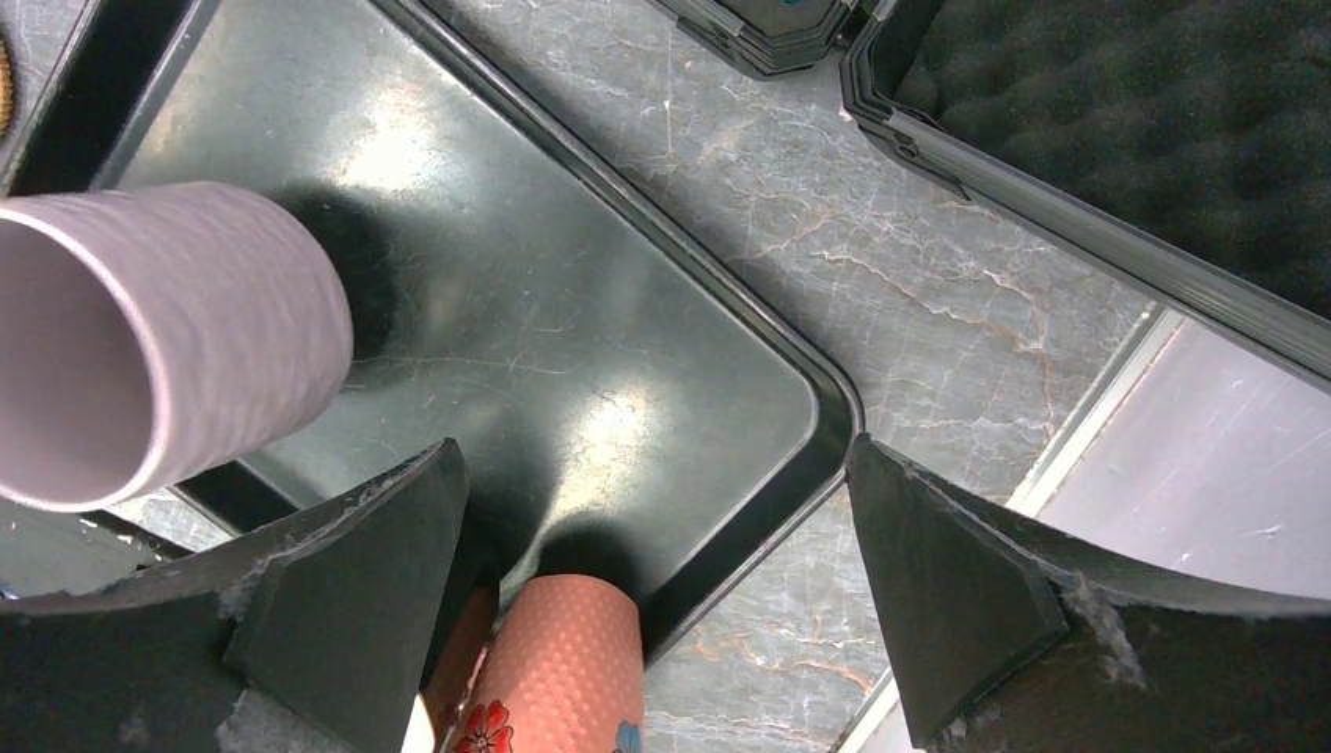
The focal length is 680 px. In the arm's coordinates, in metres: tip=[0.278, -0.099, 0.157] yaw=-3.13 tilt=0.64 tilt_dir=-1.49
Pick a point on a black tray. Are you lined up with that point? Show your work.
Black tray: at (565, 344)
Spot straight below the gripper: (676, 331)
Offset right in the image ≈ -0.049 m
Offset up in the image ≈ -0.006 m
Image right, in the arm's axes = (cos(yaw), sin(yaw)) = (cos(-3.13), sin(-3.13)) = (-1.000, -0.012)
Image up, in the arm's axes = (-sin(yaw), cos(yaw)) = (0.012, -1.000)
Move = offset right · image right + offset up · image up = -0.049 · (-1.000, -0.012) + (-0.006) · (0.012, -1.000) = (0.049, 0.007) m
Target = tip + move = (0.278, -0.099) + (0.049, 0.007) = (0.327, -0.092) m
Length of the move = √(0.049² + 0.007²) = 0.049 m
Lined up (within 0.02 m)? 0.049 ≥ 0.02, so no
